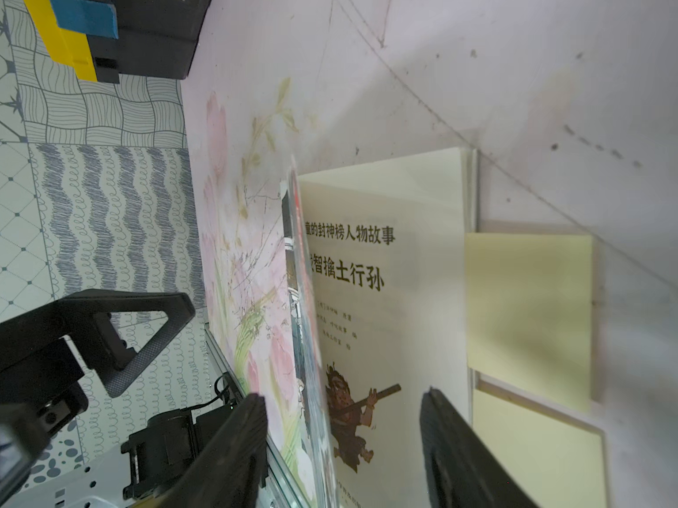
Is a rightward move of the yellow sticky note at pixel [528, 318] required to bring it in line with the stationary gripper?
No

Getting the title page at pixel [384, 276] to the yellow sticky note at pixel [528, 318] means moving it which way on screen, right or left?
right

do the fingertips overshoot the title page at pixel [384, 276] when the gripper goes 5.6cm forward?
No

